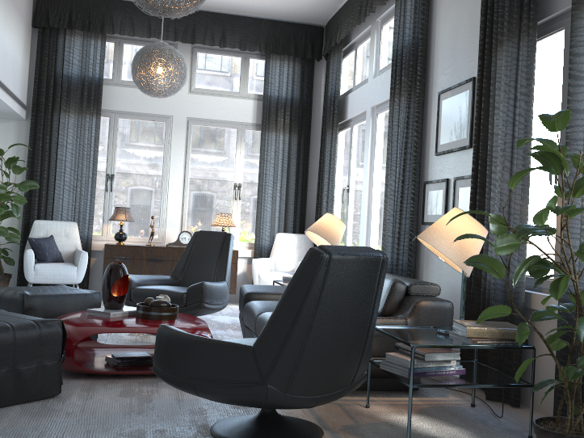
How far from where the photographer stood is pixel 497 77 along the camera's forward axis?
4.08 m

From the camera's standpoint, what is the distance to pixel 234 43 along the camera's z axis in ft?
26.9

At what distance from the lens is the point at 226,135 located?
838 cm

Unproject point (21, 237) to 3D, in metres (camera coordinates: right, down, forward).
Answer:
(-2.87, 0.20, 7.82)

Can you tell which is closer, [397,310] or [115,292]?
[397,310]

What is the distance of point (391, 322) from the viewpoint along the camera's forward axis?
3734mm

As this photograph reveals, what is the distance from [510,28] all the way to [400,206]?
74.4 inches

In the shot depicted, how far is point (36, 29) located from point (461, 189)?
543cm

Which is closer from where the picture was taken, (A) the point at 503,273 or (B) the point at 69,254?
(A) the point at 503,273

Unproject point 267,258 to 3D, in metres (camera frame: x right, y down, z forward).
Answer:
(-0.27, 0.44, 8.09)

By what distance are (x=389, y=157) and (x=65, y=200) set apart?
3.84 metres

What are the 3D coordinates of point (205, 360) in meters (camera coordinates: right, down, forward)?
(-0.33, 0.54, 2.77)

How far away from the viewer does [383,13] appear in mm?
6627

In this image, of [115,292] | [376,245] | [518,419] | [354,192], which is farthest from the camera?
[354,192]

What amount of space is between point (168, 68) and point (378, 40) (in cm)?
204

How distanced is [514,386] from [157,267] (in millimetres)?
5217

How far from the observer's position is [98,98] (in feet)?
26.1

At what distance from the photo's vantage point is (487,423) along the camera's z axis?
132 inches

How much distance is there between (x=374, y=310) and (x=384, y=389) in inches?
50.5

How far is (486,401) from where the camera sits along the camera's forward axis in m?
3.84

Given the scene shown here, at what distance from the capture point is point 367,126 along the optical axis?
690cm

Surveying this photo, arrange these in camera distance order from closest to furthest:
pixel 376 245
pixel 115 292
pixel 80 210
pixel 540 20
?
pixel 540 20
pixel 115 292
pixel 376 245
pixel 80 210

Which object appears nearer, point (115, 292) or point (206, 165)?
point (115, 292)
